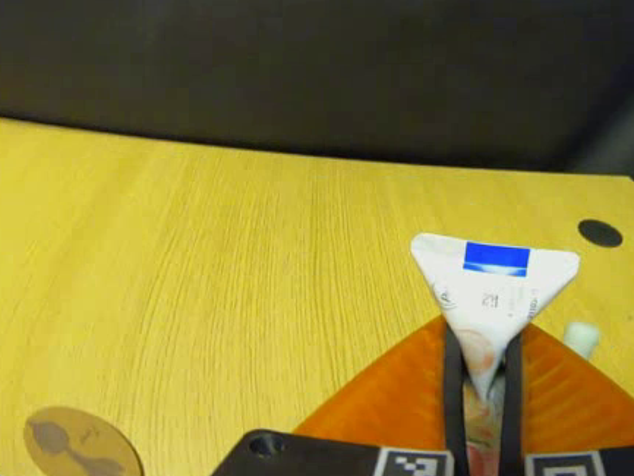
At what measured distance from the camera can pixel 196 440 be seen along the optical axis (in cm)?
25.5

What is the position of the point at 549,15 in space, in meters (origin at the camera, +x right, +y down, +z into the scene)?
(0.242, -0.273, 0.406)

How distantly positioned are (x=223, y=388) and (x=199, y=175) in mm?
266

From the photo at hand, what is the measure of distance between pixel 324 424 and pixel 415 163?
497 mm

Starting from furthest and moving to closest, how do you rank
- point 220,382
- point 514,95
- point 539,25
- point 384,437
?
point 514,95 > point 539,25 > point 220,382 > point 384,437

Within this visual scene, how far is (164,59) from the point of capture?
0.450 m

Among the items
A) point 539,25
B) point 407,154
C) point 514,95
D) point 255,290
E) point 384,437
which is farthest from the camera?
point 407,154

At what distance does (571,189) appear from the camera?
520mm

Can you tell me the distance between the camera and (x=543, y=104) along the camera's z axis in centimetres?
49.3

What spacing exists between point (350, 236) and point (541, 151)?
312mm

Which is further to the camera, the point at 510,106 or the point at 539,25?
the point at 510,106

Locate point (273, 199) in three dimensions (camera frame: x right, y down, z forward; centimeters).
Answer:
(-4.3, -4.0, 45.9)

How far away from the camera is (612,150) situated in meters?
0.540

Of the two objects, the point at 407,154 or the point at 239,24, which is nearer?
the point at 239,24

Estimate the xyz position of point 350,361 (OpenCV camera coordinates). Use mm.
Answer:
(17, 95, 313)

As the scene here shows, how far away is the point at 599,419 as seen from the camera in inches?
3.37

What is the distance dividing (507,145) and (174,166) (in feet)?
1.308

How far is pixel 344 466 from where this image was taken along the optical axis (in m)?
0.080

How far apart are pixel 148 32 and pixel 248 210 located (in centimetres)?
22.9

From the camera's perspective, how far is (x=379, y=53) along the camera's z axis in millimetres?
450

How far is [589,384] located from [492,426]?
0.091 feet

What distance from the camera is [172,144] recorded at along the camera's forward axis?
51.7 cm
